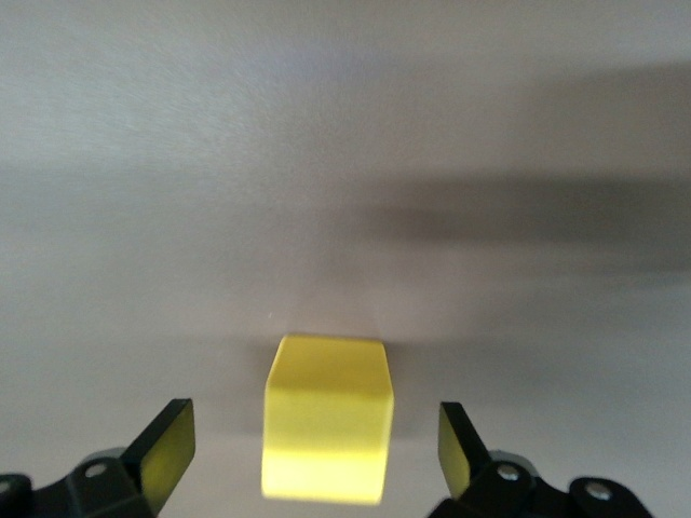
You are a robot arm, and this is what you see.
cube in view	Yes.
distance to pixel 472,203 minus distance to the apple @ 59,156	Not in this picture.
